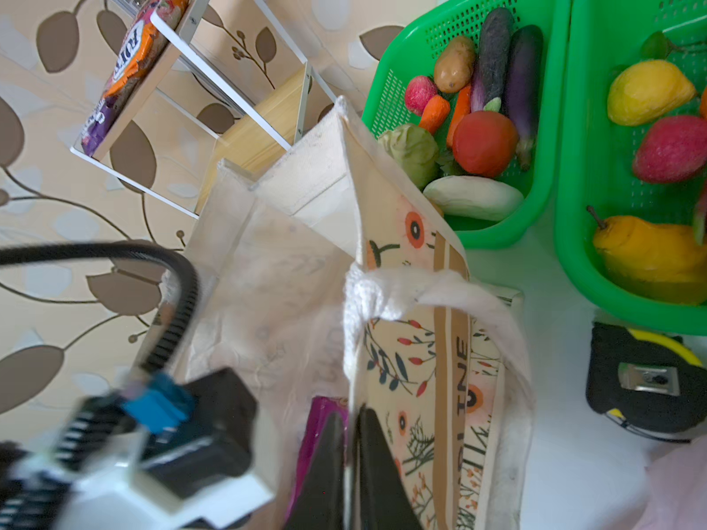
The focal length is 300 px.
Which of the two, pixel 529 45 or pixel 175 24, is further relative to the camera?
pixel 529 45

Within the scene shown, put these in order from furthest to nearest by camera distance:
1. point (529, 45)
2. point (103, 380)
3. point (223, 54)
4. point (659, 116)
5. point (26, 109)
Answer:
point (223, 54), point (103, 380), point (26, 109), point (529, 45), point (659, 116)

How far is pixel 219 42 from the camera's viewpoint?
62.2cm

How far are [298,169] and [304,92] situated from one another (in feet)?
1.21

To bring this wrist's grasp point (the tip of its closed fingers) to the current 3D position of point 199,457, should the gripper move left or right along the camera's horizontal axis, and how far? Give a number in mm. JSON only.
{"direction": "left", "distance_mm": 49}

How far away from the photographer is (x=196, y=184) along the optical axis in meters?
0.71

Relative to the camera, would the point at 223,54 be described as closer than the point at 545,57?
No

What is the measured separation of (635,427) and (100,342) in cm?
81.0

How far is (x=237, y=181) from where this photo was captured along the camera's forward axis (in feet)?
0.68

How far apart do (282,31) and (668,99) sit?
1.667 feet

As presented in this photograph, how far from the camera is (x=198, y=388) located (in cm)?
12.3

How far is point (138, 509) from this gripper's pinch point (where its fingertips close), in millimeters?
77

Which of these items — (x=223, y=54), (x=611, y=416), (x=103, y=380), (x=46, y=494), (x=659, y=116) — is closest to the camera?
(x=46, y=494)

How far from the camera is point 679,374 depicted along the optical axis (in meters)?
0.22

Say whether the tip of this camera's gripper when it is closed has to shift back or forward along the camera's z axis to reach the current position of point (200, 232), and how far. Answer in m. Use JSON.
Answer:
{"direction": "forward", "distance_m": 0.114}

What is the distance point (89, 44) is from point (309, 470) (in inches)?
32.13

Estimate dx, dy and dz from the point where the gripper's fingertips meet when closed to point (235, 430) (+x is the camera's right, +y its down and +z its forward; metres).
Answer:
(-0.040, 0.006, 0.010)

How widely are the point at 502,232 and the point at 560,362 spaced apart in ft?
0.43

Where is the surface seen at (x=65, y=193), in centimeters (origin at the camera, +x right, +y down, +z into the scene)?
(-53.1, -12.3, 53.8)

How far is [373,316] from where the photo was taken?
0.10 m

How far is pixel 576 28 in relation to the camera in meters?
0.29

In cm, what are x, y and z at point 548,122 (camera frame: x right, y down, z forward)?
(18.4, -12.7, 27.9)

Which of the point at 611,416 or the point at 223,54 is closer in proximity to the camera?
the point at 611,416

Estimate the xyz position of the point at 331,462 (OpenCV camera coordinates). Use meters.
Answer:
(-0.005, 0.044, 0.071)

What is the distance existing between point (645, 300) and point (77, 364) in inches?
32.63

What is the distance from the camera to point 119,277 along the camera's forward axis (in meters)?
0.61

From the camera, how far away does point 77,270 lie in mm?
560
